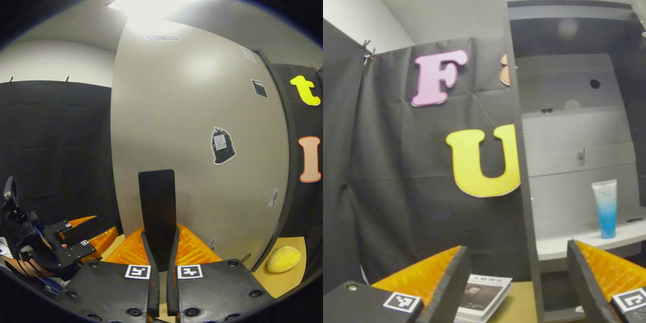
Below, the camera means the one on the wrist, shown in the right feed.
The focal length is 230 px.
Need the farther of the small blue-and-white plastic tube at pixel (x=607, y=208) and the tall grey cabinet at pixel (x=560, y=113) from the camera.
tall grey cabinet
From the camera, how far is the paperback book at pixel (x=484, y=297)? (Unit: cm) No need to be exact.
57
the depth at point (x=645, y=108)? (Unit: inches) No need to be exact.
21
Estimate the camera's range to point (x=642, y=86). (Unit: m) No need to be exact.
0.52
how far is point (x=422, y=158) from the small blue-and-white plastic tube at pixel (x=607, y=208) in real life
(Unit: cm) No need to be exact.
80
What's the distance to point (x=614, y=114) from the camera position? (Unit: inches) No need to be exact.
26
